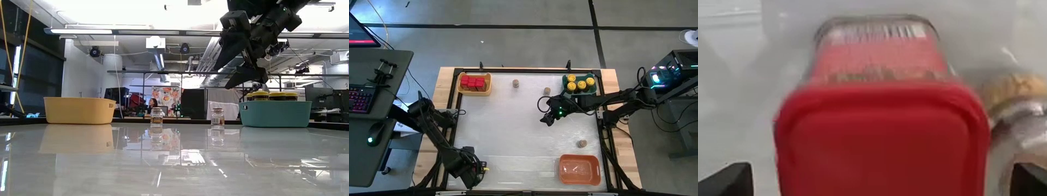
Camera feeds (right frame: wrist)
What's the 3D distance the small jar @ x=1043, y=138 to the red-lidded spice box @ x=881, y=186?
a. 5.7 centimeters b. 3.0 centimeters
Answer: a
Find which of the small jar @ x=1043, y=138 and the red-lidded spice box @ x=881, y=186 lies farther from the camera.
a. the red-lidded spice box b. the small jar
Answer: b
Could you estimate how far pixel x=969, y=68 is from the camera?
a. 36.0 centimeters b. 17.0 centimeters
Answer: b
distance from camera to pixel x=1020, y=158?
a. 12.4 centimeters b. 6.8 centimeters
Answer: a
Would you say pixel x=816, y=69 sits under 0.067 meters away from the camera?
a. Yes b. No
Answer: b
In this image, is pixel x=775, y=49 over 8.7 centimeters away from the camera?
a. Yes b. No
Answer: a
